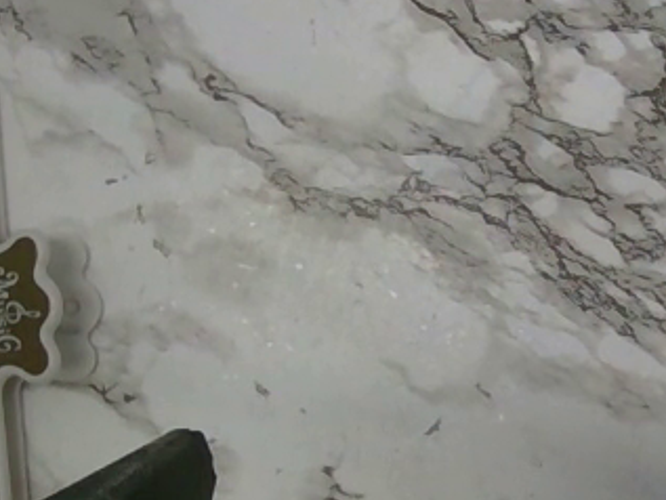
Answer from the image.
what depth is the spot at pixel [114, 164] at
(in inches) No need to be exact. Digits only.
12

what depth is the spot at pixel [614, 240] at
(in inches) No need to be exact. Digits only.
11

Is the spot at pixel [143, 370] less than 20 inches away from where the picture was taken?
yes

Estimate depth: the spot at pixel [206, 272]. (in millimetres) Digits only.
299

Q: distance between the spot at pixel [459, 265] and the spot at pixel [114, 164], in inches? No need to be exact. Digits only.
4

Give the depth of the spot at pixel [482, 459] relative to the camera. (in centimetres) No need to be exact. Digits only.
28

